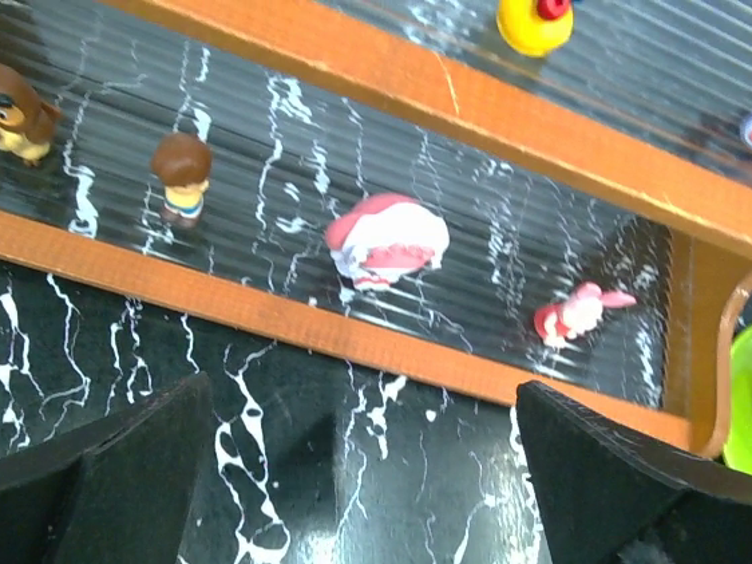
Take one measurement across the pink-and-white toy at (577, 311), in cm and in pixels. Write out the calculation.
Actual size ≈ 4.7 cm
Opposite edges: (540, 334), (613, 290)
Size in pixels = √((613 - 540)² + (334 - 290)²) = 85 px
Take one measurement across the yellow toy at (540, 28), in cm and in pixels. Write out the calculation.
Actual size ≈ 2.2 cm
Opposite edges: (499, 28), (572, 28)
Size in pixels = 572 - 499 = 73 px
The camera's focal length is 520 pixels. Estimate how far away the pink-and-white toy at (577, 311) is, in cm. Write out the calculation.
Distance = focal length · actual size / size in pixels = 520 · 4.7 / 85 = 28.8 cm
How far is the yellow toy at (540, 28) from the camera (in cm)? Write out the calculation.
Distance = focal length · actual size / size in pixels = 520 · 2.2 / 73 = 15.7 cm
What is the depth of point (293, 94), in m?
0.316
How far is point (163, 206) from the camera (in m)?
0.254
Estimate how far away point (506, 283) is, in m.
0.325
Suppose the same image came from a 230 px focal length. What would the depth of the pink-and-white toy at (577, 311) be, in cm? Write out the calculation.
Distance = focal length · actual size / size in pixels = 230 · 4.7 / 85 = 12.7 cm
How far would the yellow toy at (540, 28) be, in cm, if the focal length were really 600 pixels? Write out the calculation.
Distance = focal length · actual size / size in pixels = 600 · 2.2 / 73 = 18.1 cm
